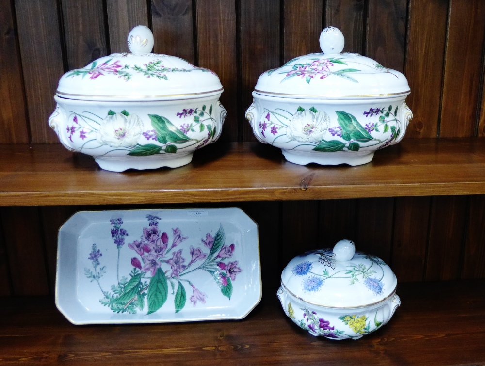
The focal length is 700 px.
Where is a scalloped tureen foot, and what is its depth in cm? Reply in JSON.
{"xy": [142, 162], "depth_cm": 106.6}
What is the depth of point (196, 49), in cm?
122.1
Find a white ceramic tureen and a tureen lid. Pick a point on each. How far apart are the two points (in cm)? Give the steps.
White ceramic tureen: at (137, 108), depth ≈ 100.4 cm
Tureen lid: at (138, 76), depth ≈ 100.8 cm
Offset in the image plane ≈ 4.7 cm
Depth offset = 100.8 − 100.4 = 0.4 cm
Straight-line distance = √(offset in the image plane² + depth offset²) = √(4.7² + 0.4²) = 4.7 cm
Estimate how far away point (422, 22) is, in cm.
123.3
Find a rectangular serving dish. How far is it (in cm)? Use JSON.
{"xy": [157, 266], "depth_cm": 124.9}
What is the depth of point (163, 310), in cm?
123.1
